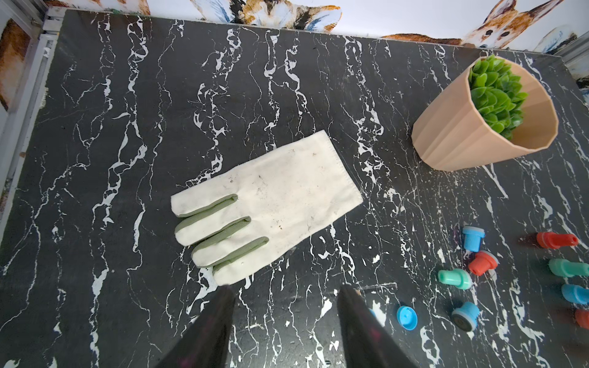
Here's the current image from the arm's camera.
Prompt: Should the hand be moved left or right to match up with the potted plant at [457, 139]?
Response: Right

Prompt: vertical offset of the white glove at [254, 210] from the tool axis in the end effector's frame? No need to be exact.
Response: Down: 8 cm

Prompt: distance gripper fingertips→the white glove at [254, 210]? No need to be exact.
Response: Approx. 20 cm

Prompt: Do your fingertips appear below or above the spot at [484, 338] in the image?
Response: Above

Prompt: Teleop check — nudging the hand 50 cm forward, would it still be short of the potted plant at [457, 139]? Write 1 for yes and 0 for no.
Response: 0

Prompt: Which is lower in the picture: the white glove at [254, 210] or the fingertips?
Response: The fingertips

